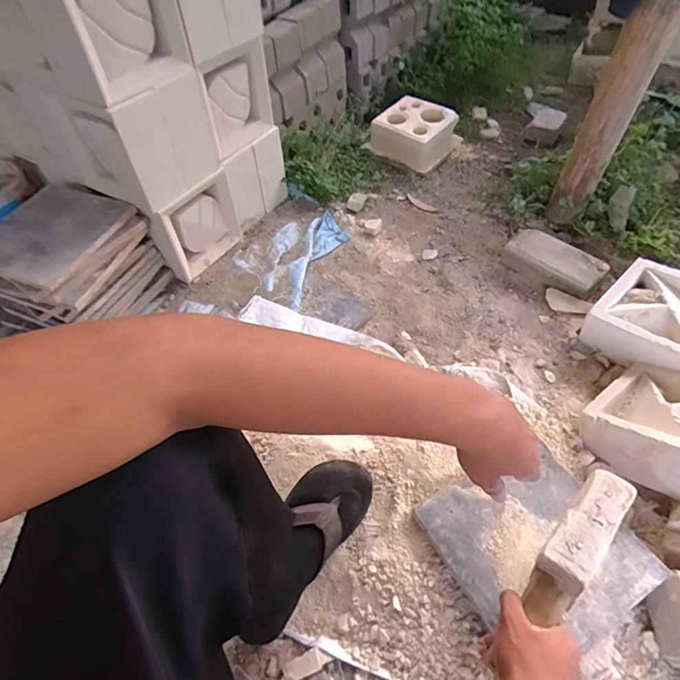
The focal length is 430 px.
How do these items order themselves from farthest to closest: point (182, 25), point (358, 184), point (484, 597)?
point (358, 184), point (182, 25), point (484, 597)

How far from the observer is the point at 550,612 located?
0.45 meters

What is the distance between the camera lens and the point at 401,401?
30.7 cm

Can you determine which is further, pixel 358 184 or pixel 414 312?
pixel 358 184

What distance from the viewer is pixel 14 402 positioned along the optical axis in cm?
18.9

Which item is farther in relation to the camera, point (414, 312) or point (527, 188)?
point (527, 188)

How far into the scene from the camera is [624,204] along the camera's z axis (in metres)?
1.05

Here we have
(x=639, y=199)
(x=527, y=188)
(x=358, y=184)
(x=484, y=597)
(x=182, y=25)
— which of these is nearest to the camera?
(x=484, y=597)

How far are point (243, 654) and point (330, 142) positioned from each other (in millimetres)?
1315

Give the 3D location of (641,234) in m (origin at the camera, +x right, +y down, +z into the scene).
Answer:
(0.679, -0.238, 0.970)

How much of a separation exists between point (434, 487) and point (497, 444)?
1.097 feet

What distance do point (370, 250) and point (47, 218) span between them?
2.359 feet

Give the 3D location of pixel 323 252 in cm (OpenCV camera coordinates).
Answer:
(-4.2, -23.0, 112.9)

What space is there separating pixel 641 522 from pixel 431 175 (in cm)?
107.2

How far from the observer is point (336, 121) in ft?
4.64

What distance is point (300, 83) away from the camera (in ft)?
4.07

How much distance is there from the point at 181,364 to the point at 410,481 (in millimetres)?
518

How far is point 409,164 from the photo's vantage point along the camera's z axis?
1.38m

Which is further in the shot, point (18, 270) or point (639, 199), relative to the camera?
point (639, 199)

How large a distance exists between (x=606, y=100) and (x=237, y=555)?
3.508ft

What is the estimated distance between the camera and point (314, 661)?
0.58 metres

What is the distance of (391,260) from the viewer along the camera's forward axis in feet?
3.63

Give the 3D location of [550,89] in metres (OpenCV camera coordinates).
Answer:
(0.807, -0.963, 1.650)
